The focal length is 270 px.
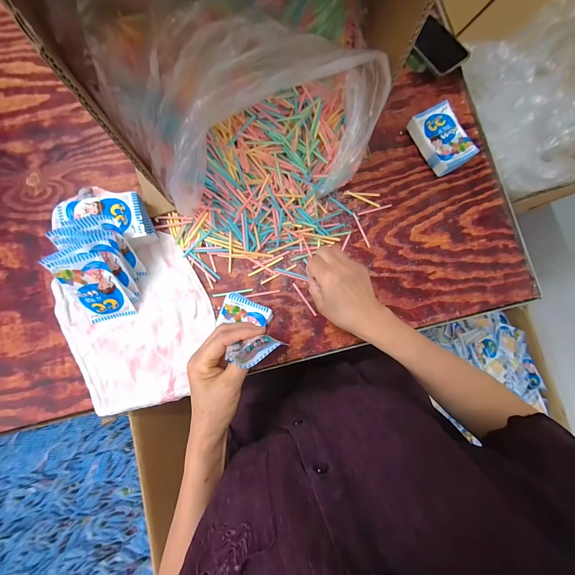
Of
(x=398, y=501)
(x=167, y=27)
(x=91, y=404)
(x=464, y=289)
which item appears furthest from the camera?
(x=464, y=289)

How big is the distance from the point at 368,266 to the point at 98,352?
428mm

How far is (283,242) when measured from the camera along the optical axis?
17.01 inches

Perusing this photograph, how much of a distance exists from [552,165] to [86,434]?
0.912 meters

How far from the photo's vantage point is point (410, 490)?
0.663 ft

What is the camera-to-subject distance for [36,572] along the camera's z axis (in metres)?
0.463

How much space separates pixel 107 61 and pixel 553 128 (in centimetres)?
71.4

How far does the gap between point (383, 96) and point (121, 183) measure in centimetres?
40.3

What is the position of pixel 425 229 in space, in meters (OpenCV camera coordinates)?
(0.231, -0.097, 0.450)

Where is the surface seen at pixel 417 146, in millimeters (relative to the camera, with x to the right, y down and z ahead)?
(223, -243, 461)

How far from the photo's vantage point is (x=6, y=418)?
37.1cm

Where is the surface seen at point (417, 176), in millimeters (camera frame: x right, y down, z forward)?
(225, -191, 464)

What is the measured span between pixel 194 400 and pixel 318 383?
0.729 feet

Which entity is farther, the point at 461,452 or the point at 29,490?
the point at 29,490

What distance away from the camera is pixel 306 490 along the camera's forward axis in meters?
0.223

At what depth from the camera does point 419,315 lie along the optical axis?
16.87 inches

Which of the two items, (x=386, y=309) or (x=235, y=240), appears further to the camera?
(x=235, y=240)

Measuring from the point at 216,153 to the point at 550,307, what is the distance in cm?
123.0

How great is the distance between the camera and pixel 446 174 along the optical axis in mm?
460

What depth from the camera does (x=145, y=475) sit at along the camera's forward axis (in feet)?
1.297

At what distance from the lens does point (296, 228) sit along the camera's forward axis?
17.05 inches

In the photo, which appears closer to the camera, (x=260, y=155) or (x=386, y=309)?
(x=386, y=309)

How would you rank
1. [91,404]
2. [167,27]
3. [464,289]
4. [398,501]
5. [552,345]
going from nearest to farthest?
[398,501] → [167,27] → [91,404] → [464,289] → [552,345]
